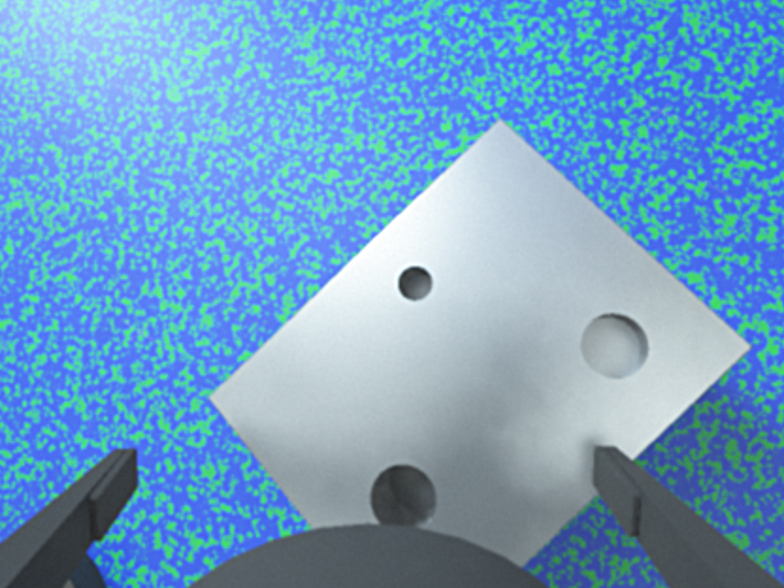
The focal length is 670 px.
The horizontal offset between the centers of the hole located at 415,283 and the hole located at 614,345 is 5.3 centimeters.
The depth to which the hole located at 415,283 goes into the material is 1.6 centimeters.
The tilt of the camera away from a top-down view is 12°.
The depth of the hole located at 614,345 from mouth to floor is 1.1 centimeters.
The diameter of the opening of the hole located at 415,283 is 1.0 centimeters.
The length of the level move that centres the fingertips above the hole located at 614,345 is 6.5 centimeters.
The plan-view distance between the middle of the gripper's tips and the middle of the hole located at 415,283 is 4.6 centimeters.
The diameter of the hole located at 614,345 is 1.6 centimeters.
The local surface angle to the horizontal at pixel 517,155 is 0°.
